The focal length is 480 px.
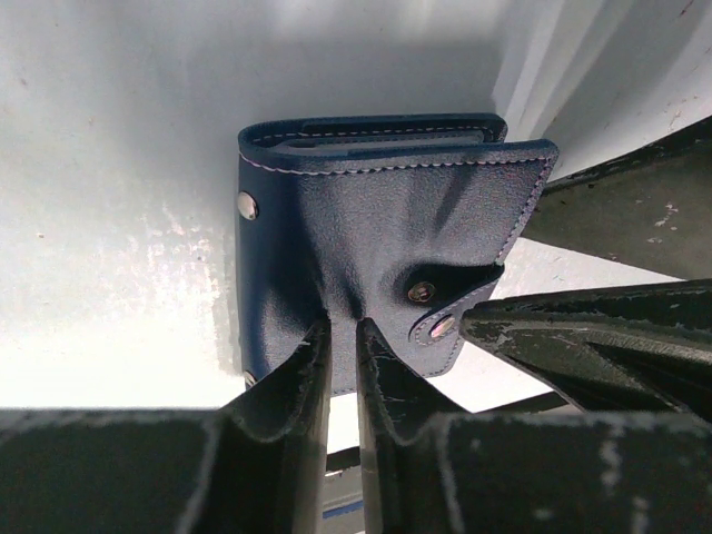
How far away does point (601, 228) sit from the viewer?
144mm

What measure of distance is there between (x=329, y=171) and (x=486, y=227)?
2.10 inches

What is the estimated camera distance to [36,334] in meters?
0.127

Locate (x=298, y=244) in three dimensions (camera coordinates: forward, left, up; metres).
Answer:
(0.116, 0.014, 0.006)

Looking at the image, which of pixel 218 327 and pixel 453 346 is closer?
pixel 218 327

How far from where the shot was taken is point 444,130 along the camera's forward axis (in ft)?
0.409

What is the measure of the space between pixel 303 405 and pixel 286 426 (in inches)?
0.52

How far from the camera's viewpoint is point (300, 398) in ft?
0.275

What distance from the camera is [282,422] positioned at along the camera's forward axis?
0.071 metres

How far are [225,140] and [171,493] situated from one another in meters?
0.091

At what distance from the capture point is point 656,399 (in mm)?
107

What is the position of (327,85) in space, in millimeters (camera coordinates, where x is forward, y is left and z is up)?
(107, 6, 41)

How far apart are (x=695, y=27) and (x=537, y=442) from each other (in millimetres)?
152

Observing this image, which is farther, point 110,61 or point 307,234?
point 307,234

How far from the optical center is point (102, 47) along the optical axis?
86 mm

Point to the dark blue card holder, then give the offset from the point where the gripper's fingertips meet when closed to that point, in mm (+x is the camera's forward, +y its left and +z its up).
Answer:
[374,223], offset (-30, -9, 30)

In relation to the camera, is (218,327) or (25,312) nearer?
(25,312)

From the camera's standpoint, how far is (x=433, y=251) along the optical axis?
0.135m
